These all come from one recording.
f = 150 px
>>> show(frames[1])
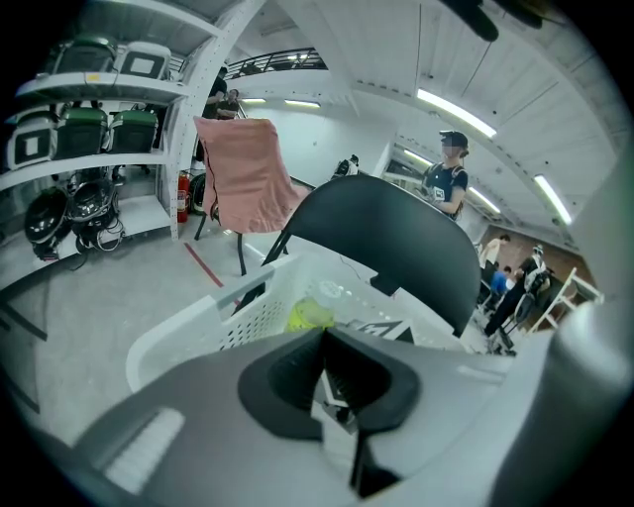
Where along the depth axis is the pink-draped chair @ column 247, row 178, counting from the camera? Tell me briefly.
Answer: Around 630 millimeters.
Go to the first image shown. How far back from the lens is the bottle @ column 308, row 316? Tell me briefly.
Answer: The camera is 172 millimeters from the bottle @ column 308, row 316.
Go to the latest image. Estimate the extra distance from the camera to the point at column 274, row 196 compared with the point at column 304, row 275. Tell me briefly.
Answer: The point at column 274, row 196 is 506 millimeters farther back.
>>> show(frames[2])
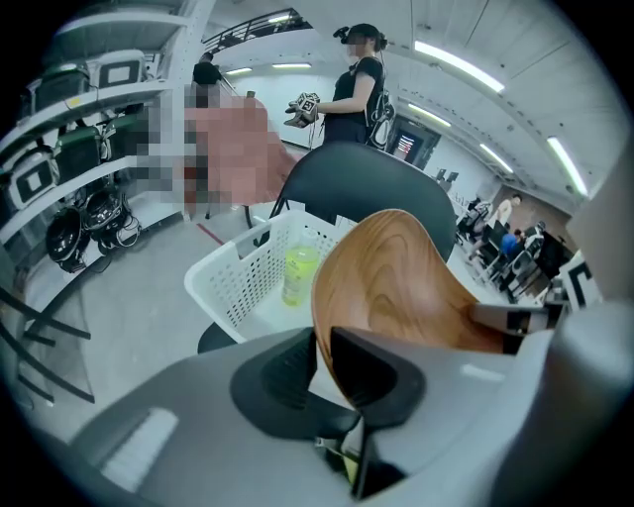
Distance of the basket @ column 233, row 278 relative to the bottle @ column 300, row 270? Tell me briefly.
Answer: About 113 millimeters.
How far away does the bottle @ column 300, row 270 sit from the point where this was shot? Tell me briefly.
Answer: Approximately 260 millimeters.
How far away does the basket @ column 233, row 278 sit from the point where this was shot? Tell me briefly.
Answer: It's roughly 215 millimeters from the lens.
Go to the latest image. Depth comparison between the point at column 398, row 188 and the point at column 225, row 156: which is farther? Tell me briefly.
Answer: Farther: the point at column 225, row 156
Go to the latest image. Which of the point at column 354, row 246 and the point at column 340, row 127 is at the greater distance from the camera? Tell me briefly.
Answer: I think the point at column 340, row 127.
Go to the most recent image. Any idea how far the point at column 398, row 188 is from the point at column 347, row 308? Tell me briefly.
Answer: Estimated: 289 millimeters.
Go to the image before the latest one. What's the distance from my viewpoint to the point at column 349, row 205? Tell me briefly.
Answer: It's 278 millimeters away.
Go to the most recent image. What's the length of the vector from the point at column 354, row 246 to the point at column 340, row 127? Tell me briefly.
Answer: I get 900 millimeters.
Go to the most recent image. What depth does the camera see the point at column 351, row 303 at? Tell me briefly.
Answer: Depth: 155 millimeters.
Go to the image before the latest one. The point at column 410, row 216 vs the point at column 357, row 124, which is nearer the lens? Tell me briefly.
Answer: Going with the point at column 410, row 216.
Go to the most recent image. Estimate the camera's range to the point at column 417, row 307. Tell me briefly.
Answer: Roughly 175 millimeters from the viewpoint.
